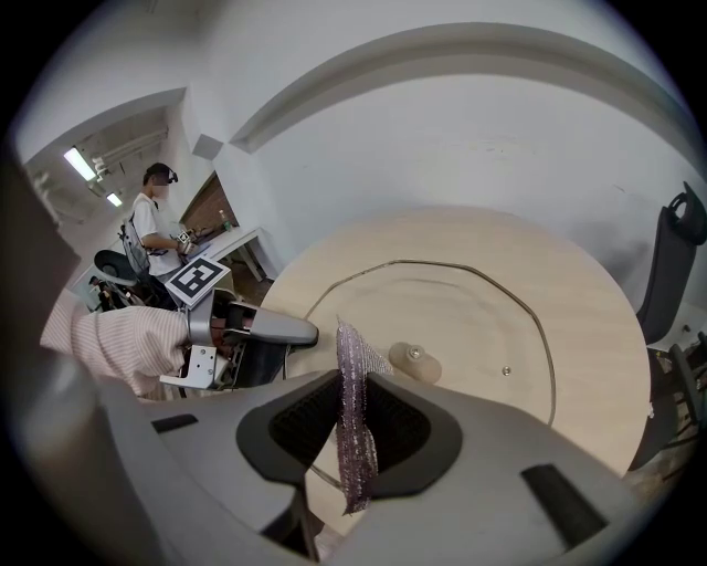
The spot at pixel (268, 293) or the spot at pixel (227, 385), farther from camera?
spot at pixel (268, 293)
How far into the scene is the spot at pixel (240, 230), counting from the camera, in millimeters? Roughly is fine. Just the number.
1325
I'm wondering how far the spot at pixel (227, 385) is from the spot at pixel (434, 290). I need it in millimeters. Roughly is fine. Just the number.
371
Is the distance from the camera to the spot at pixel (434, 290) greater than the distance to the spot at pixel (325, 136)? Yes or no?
No
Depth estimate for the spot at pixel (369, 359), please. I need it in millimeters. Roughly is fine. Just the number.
114
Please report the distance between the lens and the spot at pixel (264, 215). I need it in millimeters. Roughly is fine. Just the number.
1376
